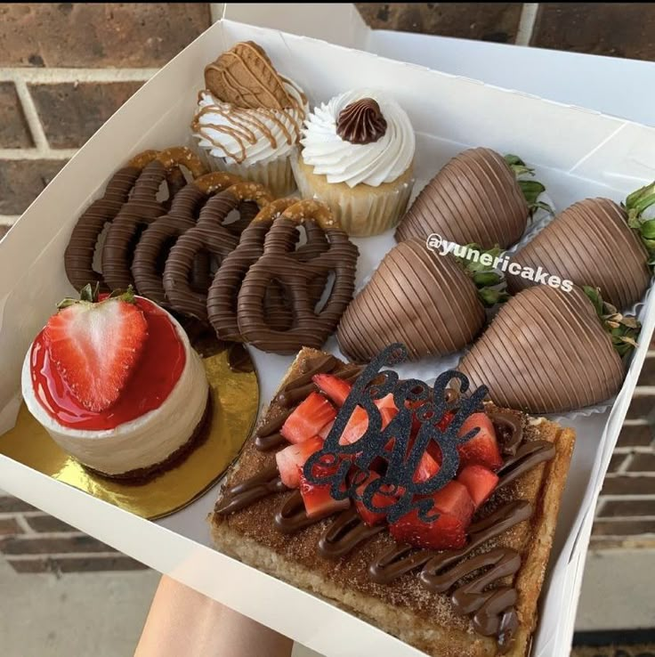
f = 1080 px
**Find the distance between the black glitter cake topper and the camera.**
Around 0.367 metres.

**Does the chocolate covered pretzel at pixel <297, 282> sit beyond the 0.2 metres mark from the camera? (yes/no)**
Yes.

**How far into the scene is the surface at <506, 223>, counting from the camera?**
Around 0.456 metres.

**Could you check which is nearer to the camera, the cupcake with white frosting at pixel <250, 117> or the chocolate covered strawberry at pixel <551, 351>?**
The chocolate covered strawberry.

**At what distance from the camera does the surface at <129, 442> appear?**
Around 0.398 metres.

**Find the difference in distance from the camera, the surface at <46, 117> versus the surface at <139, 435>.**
Around 0.109 metres.

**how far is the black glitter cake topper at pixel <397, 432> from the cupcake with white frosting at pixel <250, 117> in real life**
Around 0.179 metres.

